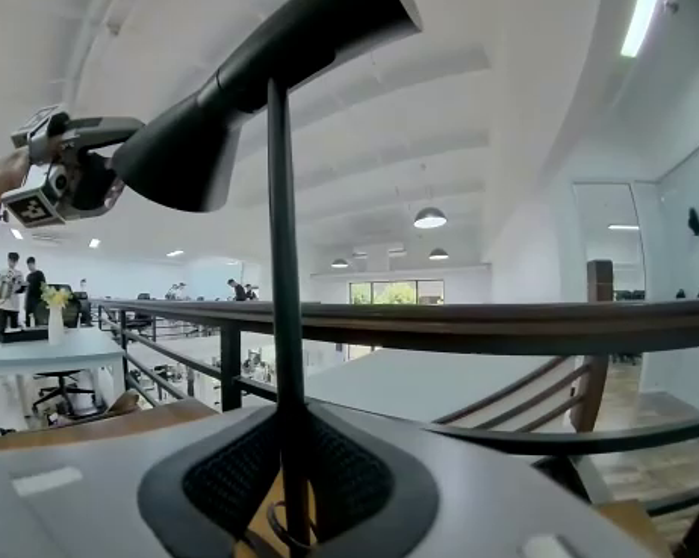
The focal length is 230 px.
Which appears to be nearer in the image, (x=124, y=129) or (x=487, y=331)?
(x=124, y=129)

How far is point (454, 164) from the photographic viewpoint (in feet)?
13.477

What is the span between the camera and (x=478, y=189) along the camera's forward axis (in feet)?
15.594

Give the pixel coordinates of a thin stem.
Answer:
[276,217]

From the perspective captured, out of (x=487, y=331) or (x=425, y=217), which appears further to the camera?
(x=425, y=217)

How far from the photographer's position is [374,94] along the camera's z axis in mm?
2853

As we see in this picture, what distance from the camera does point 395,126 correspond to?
343.6 cm

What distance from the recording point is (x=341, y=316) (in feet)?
1.420

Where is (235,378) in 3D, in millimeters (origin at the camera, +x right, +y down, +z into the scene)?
(-331, 301, 586)

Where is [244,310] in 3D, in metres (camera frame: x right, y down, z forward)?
(-0.266, 0.081, 0.538)

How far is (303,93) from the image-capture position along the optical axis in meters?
2.735

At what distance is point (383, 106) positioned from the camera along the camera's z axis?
305.6cm

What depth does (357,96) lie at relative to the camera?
287.3cm

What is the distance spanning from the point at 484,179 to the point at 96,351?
608.0 cm

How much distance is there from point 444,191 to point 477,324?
17.488 ft

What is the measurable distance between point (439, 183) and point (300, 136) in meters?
2.941

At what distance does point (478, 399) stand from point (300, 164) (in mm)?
4607

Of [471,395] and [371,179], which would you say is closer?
[471,395]
